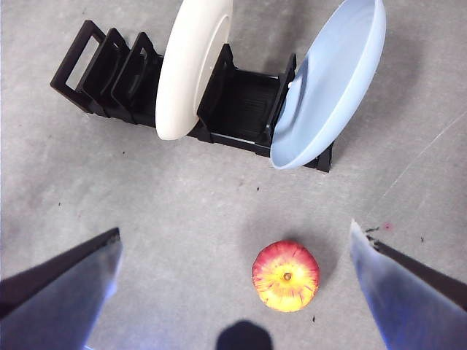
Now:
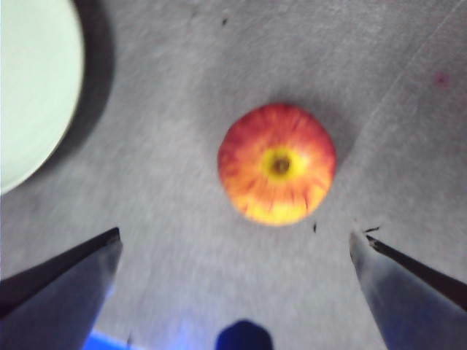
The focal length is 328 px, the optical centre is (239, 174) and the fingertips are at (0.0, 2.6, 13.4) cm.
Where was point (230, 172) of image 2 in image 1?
[259, 278]
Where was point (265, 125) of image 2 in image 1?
[278, 253]
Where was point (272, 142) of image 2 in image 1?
[281, 262]
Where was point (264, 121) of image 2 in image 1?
[277, 250]
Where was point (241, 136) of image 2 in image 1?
[264, 258]
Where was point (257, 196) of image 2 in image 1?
[273, 293]
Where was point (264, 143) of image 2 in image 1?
[277, 263]
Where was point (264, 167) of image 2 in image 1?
[277, 276]
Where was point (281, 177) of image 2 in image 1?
[287, 282]
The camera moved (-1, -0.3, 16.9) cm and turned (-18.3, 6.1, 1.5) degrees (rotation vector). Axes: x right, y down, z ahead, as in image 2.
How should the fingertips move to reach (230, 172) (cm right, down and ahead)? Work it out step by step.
In image 1: (259, 278)
Lens distortion: small
Without the rotation = (259, 278) rotated by (18.3, -6.1, -1.5) degrees = (225, 170)
Parallax in x = 225 - 230 = -5 px, too small to triangulate
Depth: about 18.2 cm
Right of the camera = (x - centre x) * depth / focal length = (230 - 239) * 18.2 / 328 = -0.5 cm
Down from the camera = (y - centre y) * depth / focal length = (172 - 174) * 18.2 / 328 = -0.1 cm
Offset = (right, down, depth) - fingertips = (-0.5, -0.1, 18.2) - (0.0, 2.6, 13.4) = (-0.5, -2.7, 4.8) cm
Would closing now pinch that exact spot? no
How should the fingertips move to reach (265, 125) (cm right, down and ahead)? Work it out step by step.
In image 1: (278, 253)
Lens distortion: small
Without the rotation = (278, 253) rotated by (18.3, -6.1, -1.5) degrees = (243, 146)
Parallax in x = 243 - 265 = -22 px
Pixels from centre = 243 - 239 = 4 px
Depth = (focal length * move right - pixels from centre * move ahead) / parallax = (328 * (-1) - 4 * 16.9) / (-22) = (-328 - 67.6) / (-22) = -395.6 / (-22) = 18.0 cm
Right of the camera = (x - centre x) * depth / focal length = (265 - 239) * 18.0 / 328 = 1.4 cm
Down from the camera = (y - centre y) * depth / focal length = (125 - 174) * 18.0 / 328 = -2.7 cm
Offset = (right, down, depth) - fingertips = (1.4, -2.7, 18.0) - (0.0, 2.6, 13.4) = (1.4, -5.3, 4.6) cm
Would closing now pinch that exact spot? no
